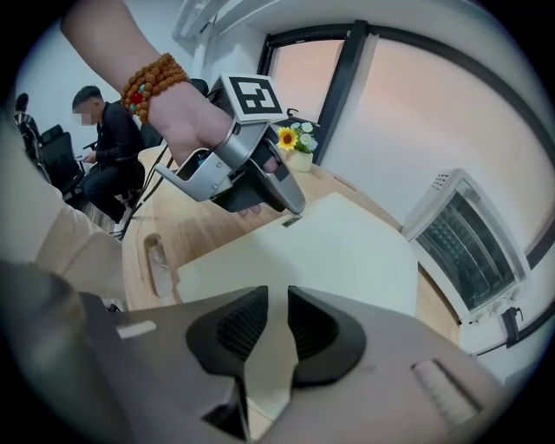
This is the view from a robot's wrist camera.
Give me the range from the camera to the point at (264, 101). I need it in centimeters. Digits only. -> 11.1
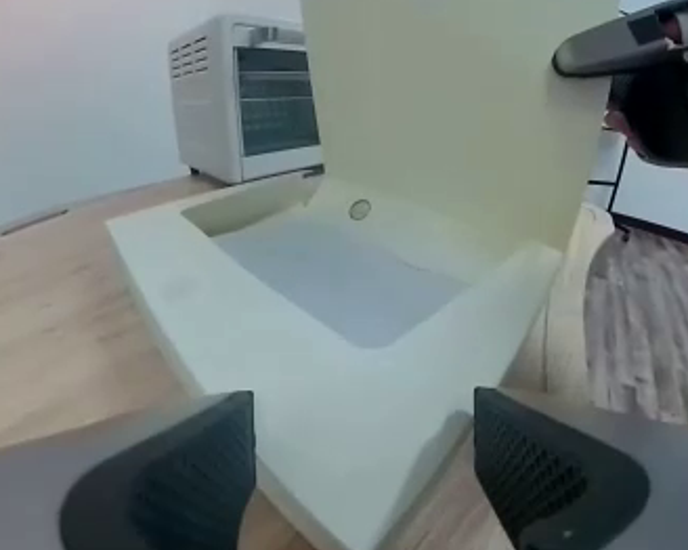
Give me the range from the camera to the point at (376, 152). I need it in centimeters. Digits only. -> 30.7
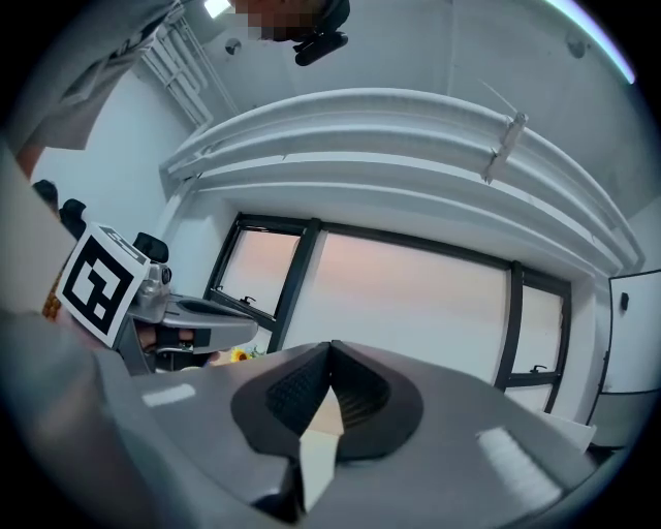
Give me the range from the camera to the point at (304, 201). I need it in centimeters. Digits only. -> 104.3
